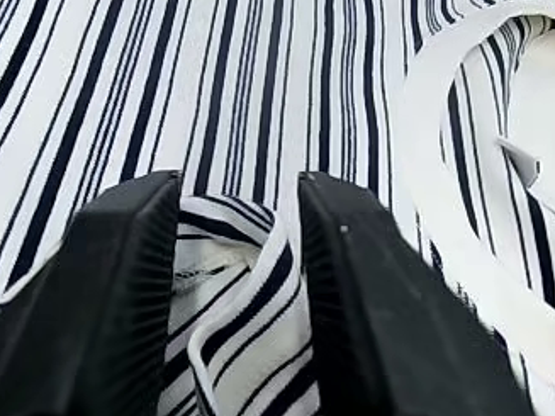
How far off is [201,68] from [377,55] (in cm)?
6.7

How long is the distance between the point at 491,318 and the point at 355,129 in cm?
6.6

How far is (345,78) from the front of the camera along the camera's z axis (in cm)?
17.1

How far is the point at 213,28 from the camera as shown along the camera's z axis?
0.533 feet

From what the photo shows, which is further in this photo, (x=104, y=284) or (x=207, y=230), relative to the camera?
(x=207, y=230)

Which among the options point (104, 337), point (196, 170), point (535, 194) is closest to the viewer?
point (104, 337)

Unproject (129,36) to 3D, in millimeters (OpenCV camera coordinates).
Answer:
(-45, -52, 150)

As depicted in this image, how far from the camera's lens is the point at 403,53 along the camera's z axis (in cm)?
18.6

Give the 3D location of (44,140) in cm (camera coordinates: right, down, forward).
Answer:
(-5.9, -1.7, 12.7)

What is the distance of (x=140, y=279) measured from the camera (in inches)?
2.87

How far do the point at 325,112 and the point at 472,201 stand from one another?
53 mm

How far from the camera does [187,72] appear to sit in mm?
152

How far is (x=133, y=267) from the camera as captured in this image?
7.0 cm

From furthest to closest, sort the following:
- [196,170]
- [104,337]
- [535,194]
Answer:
[535,194], [196,170], [104,337]

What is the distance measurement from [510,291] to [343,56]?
0.090m

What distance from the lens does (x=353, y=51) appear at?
0.179 metres

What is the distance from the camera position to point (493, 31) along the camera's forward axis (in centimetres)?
19.9

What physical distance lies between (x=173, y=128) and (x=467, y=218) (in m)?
0.092

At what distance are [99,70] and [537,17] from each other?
0.179 m

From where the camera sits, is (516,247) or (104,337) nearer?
(104,337)

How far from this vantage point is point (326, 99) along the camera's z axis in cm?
16.5

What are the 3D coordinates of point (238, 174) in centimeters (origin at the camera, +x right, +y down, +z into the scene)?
(-1.1, -1.0, 14.1)

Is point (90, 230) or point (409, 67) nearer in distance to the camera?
point (90, 230)
